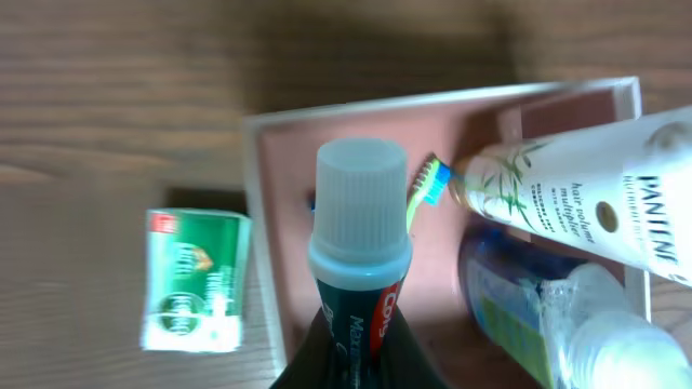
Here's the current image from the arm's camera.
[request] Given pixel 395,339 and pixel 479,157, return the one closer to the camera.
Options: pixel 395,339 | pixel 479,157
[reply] pixel 395,339
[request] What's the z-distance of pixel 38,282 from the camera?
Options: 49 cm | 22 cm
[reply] 22 cm
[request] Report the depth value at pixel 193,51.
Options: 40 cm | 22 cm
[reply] 22 cm
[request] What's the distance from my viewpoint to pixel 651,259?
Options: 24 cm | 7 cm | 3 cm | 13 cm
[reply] 13 cm
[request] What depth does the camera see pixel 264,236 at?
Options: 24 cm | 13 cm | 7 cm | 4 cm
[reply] 24 cm
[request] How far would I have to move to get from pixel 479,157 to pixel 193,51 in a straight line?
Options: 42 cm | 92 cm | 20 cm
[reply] 20 cm
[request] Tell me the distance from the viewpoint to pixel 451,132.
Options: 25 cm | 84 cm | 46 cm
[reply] 25 cm
